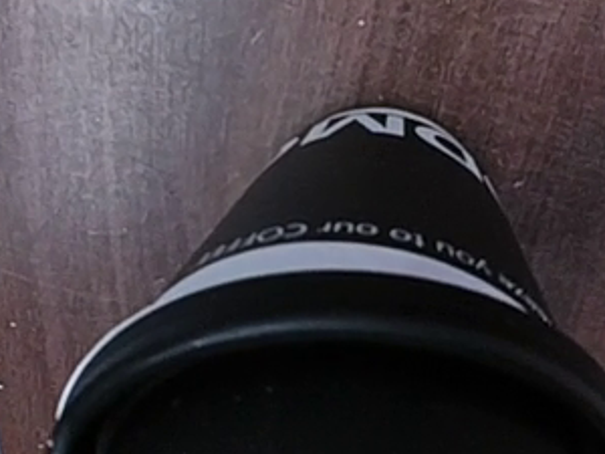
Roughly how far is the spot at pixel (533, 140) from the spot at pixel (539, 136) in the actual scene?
Around 2 mm, point to point.
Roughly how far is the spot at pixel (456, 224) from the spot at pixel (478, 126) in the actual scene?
Around 81 mm, point to point.
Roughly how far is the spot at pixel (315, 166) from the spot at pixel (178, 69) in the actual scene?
Around 68 mm, point to point.
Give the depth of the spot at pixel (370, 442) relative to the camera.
Roughly 70 mm.
